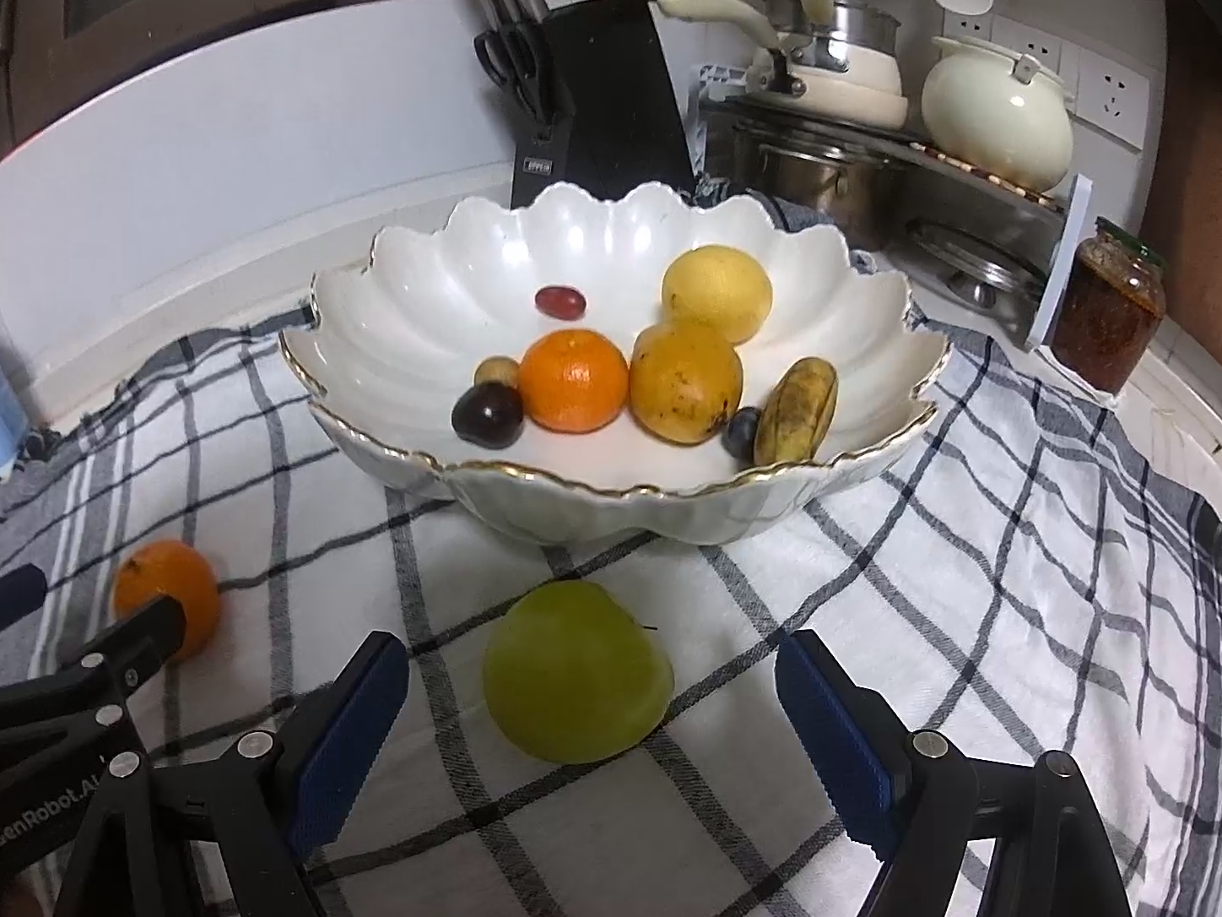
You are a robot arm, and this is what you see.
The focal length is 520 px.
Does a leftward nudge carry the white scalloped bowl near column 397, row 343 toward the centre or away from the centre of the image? away from the centre
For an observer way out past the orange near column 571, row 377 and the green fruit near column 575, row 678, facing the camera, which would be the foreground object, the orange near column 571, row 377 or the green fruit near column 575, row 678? the orange
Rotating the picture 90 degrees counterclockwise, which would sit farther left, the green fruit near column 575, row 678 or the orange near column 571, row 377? the orange
